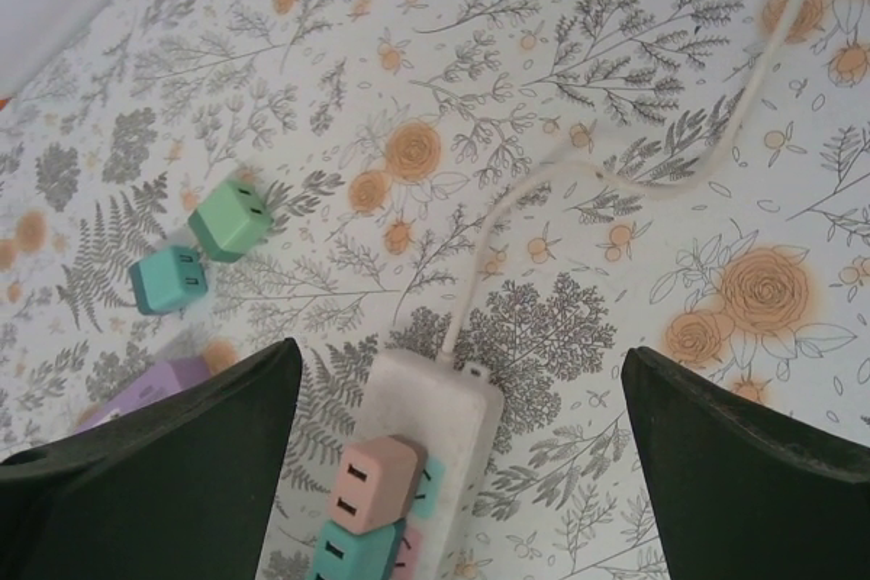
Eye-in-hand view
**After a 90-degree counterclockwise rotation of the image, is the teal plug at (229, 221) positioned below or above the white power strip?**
below

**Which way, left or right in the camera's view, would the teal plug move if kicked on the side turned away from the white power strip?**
right

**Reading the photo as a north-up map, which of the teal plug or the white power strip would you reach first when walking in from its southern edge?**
the white power strip

